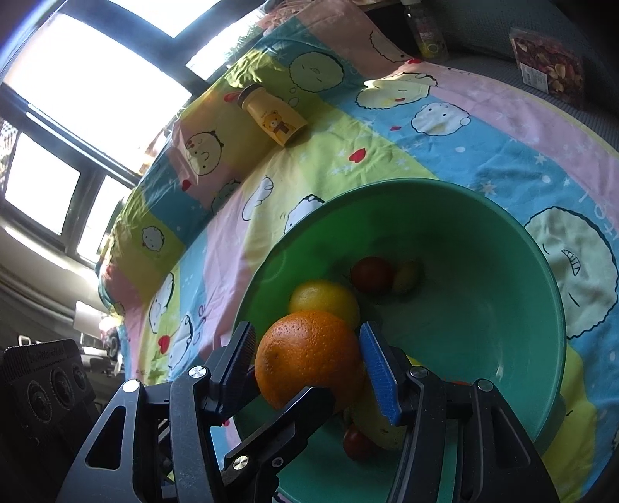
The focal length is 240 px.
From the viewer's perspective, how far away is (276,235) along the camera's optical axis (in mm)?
306

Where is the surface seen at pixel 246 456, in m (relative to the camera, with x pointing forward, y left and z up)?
(0.062, 0.022, -0.068)

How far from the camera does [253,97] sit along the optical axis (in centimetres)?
34.7

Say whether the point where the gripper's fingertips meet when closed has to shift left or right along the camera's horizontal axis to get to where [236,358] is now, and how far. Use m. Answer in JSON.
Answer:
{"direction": "left", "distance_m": 0.029}

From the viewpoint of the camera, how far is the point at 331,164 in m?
0.299

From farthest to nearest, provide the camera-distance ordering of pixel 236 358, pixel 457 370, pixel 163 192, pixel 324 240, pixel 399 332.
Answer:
pixel 163 192 > pixel 324 240 > pixel 399 332 > pixel 457 370 > pixel 236 358

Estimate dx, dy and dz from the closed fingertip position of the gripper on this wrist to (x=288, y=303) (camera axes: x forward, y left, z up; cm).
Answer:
(6.5, 1.7, 0.5)

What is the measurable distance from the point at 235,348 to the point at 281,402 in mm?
41

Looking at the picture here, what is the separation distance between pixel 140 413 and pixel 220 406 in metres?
0.028

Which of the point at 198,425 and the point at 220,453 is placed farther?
the point at 220,453

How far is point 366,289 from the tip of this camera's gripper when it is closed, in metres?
0.072

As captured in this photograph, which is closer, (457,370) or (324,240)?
(457,370)

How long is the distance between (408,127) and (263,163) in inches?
10.90

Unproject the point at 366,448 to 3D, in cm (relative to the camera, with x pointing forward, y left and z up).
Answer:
(12.0, -3.9, -12.1)

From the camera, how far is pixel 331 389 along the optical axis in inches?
3.97

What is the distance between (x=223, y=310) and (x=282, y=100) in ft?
1.316

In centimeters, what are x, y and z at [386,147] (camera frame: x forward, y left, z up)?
(25.5, -9.6, 14.3)

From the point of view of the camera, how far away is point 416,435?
1.84 inches

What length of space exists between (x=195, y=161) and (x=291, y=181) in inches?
9.94

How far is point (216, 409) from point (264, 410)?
0.335 feet

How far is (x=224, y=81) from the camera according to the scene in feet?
1.259

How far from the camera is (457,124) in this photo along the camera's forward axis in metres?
0.209

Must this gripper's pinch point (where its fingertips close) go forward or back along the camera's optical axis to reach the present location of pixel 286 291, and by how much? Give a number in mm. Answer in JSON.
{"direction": "forward", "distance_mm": 63}

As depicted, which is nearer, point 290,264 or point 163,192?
point 290,264

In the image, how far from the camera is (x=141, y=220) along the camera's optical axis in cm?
49.9

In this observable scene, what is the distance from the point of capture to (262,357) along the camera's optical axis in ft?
0.386

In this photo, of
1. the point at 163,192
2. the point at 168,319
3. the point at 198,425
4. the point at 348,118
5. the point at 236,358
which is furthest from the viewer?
the point at 163,192
